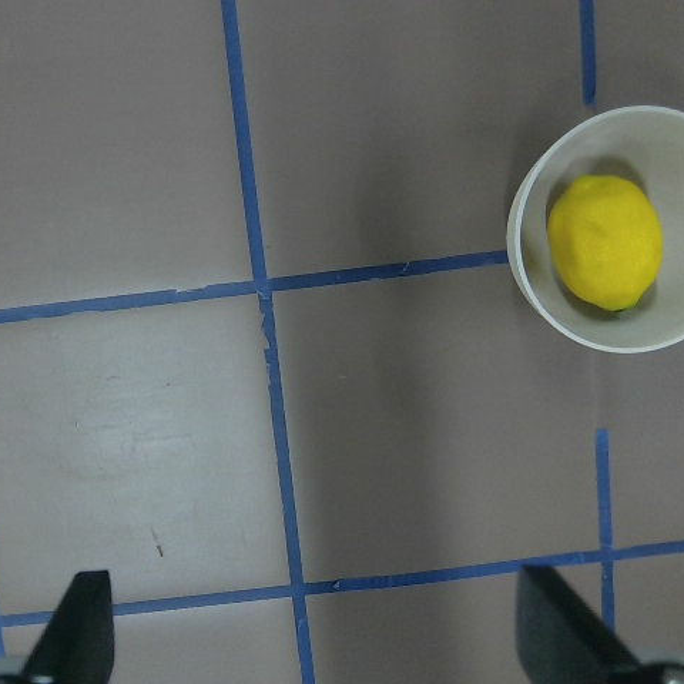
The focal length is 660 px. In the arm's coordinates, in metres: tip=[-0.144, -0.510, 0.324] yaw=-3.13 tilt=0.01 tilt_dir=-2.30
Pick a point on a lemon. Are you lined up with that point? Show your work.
Lemon: pixel (604, 234)
Where the gripper would land: (276, 374)
Offset right in the picture ~ 0.209 m
Offset up in the picture ~ 0.095 m
Picture right, in the arm's axes = (cos(yaw), sin(yaw)) = (cos(-3.13), sin(-3.13)) = (-1.000, -0.012)
Picture up, in the arm's axes = (-sin(yaw), cos(yaw)) = (0.012, -1.000)
Move = offset right * picture right + offset up * picture up = 0.209 * (-1.000, -0.012) + 0.095 * (0.012, -1.000) = (-0.208, -0.098) m
New position = tip + move = (-0.144, -0.510) + (-0.208, -0.098) = (-0.352, -0.608) m
Length of the move = sqrt((-0.208)**2 + (-0.098)**2) = 0.230 m
Lined up (within 0.02 m)? 0.230 >= 0.02, so no
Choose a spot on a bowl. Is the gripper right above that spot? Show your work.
Bowl: pixel (651, 146)
Where the gripper would land: (276, 374)
Offset right in the picture ~ 0.253 m
Offset up in the picture ~ 0.154 m
Picture right, in the arm's axes = (cos(yaw), sin(yaw)) = (cos(-3.13), sin(-3.13)) = (-1.000, -0.012)
Picture up, in the arm's axes = (-sin(yaw), cos(yaw)) = (0.012, -1.000)
Move = offset right * picture right + offset up * picture up = 0.253 * (-1.000, -0.012) + 0.154 * (0.012, -1.000) = (-0.251, -0.157) m
New position = tip + move = (-0.144, -0.510) + (-0.251, -0.157) = (-0.395, -0.667) m
Length of the move = sqrt((-0.251)**2 + (-0.157)**2) = 0.296 m
Lined up (within 0.02 m)? 0.296 >= 0.02, so no
